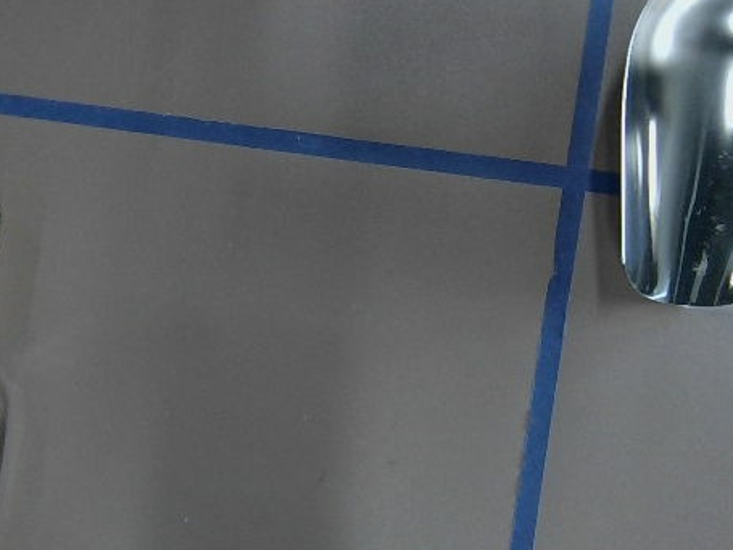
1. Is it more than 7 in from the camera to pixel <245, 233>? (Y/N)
Y.
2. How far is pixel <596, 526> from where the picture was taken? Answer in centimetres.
33.2 cm or so.
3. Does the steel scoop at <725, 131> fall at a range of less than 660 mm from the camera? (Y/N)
Y.
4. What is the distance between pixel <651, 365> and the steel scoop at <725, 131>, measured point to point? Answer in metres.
Roughly 0.103 m in a straight line.
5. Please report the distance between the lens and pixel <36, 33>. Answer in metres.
Somewhere near 0.346 m.
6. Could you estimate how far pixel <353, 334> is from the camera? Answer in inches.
It's roughly 13.3 in from the lens.
